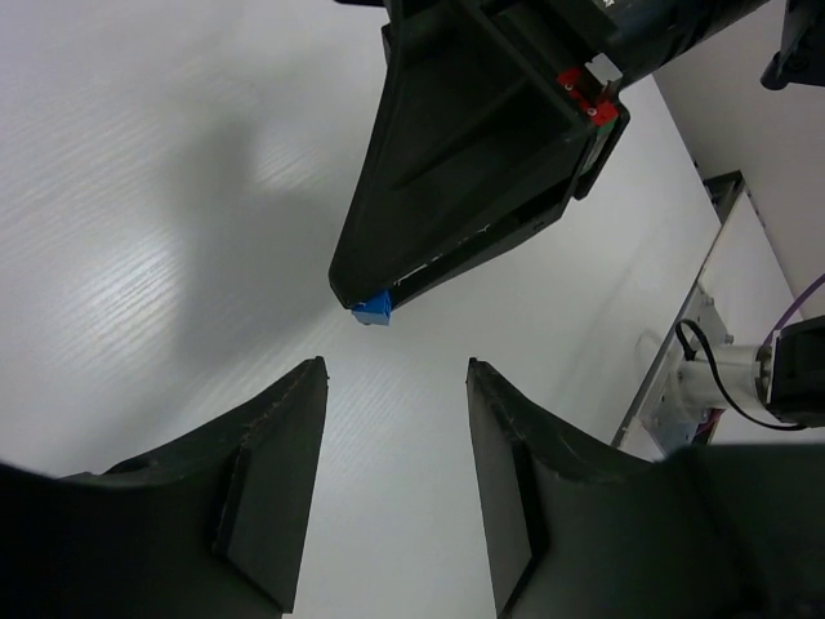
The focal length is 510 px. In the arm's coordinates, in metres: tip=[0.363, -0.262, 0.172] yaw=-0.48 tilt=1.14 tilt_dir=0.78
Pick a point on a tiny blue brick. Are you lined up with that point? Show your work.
Tiny blue brick: at (370, 312)
Spot straight below the gripper: (246, 388)
Offset right in the image ≈ -0.005 m (measured in the arm's xy plane; from this camera angle, the point appears right of the landing spot)
Offset up in the image ≈ 0.019 m
Image right, in the arm's axes = (cos(yaw), sin(yaw)) = (cos(-0.48), sin(-0.48)) = (0.887, -0.462)
Image up, in the arm's axes = (-sin(yaw), cos(yaw)) = (0.462, 0.887)
Move = offset right * image right + offset up * image up = -0.005 * (0.887, -0.462) + 0.019 * (0.462, 0.887) = (0.004, 0.019) m
New position = tip + move = (0.363, -0.262) + (0.004, 0.019) = (0.367, -0.243) m
Length of the move = sqrt(0.004^2 + 0.019^2) = 0.019 m
Lined up (within 0.02 m)? 0.019 < 0.02, so yes
